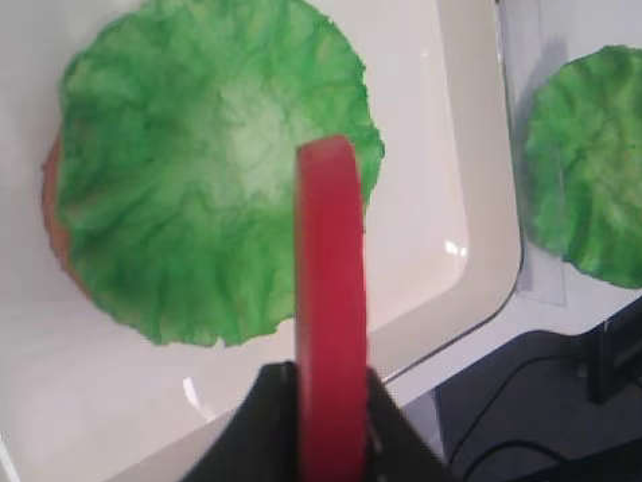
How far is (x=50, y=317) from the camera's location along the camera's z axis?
0.712 feet

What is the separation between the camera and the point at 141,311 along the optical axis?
0.692ft

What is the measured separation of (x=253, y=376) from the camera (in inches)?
10.41

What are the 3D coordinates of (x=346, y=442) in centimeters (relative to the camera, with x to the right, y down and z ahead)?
(0.3, 2.5, 8.4)

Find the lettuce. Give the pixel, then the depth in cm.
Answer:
(205,147), 21.5 cm

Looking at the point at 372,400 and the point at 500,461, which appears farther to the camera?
the point at 500,461

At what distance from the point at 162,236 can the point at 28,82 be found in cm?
6.1

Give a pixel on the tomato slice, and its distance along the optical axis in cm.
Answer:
(329, 283), 8.4 cm

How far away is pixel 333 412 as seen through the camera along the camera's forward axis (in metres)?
0.083

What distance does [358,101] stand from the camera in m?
0.246

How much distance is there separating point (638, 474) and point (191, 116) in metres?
0.420

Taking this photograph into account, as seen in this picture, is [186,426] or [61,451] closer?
[61,451]

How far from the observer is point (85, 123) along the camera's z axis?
19.2 centimetres

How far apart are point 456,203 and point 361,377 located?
0.787ft

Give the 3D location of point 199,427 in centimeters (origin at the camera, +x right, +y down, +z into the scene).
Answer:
(-4.7, 7.2, 25.5)

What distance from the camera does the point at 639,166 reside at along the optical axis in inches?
12.01

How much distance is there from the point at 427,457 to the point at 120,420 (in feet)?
0.582

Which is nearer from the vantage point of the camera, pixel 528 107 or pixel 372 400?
pixel 372 400

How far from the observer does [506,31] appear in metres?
0.300
